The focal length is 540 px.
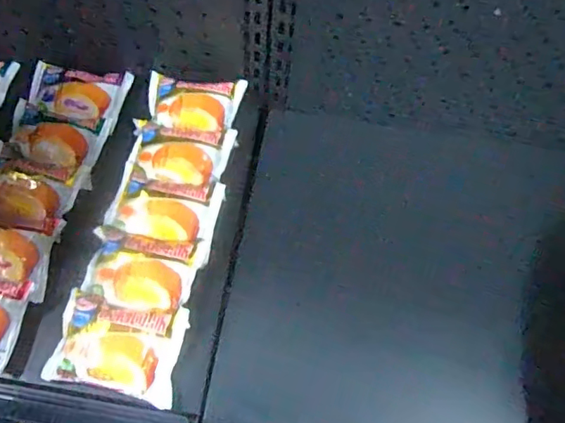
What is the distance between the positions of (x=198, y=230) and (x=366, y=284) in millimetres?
167

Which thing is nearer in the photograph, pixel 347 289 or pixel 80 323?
pixel 80 323

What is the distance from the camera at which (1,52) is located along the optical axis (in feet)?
1.881

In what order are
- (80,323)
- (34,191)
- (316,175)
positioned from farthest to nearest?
1. (316,175)
2. (34,191)
3. (80,323)

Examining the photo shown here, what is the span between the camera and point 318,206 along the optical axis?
53.1 cm

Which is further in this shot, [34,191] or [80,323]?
[34,191]

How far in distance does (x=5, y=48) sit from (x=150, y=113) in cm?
18.2

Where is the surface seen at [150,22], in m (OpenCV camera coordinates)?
(-0.141, -0.200, 0.553)

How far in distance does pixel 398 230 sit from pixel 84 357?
309 mm

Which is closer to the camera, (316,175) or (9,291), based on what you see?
(9,291)

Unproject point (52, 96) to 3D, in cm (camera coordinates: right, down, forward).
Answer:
(-25.0, -12.4, 55.7)

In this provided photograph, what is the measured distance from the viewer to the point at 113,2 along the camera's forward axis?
540 mm

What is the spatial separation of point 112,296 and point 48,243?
0.261 ft

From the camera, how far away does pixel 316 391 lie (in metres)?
0.493

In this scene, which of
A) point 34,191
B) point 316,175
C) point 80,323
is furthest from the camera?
point 316,175

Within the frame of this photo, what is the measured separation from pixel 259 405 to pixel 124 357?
12.7cm

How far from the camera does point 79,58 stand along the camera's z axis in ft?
1.877

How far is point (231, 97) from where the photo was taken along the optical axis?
21.83 inches

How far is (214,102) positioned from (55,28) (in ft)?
0.636

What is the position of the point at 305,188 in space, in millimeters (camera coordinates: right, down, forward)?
(21, -23, 534)

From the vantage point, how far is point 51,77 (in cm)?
56.6

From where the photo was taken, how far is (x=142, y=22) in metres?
0.552

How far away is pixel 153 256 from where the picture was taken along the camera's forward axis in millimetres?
455
